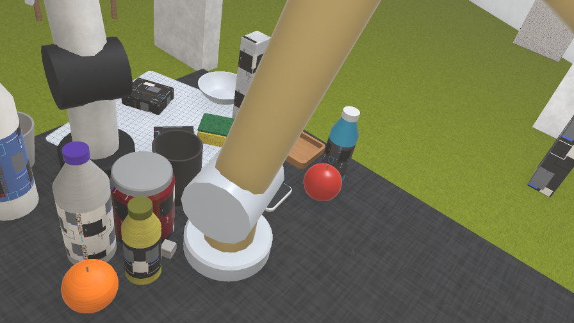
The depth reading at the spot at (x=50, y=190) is 0.742m.
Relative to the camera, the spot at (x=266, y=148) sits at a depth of 0.524m.
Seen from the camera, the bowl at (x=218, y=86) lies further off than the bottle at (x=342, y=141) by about 0.236m.
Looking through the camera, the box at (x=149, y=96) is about 0.934m away.
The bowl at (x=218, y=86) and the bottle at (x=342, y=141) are 0.373m apart.
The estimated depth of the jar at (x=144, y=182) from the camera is 0.615m.
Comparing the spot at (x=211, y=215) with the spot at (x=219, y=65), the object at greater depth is the spot at (x=219, y=65).
